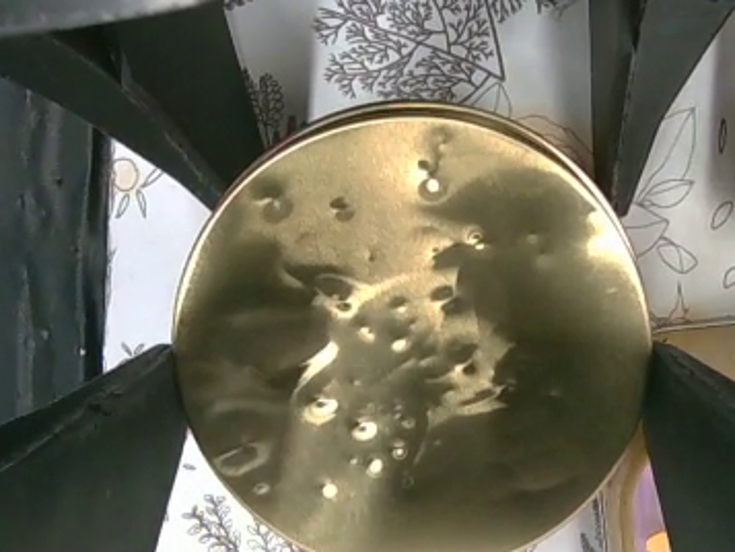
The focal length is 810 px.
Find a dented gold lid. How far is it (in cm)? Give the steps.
Pixel: (412, 336)
Edges: (182, 385), (642, 293)
Size in pixels = √((642 − 182)² + (385 − 293)²) = 469 px
Physical size ≈ 7.9 cm
Distance from the camera = focal length × physical size / size in pixels = 810 × 7.9 / 469 = 13.6 cm
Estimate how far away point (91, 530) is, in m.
0.105
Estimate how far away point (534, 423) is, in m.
0.137
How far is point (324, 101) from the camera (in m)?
0.201
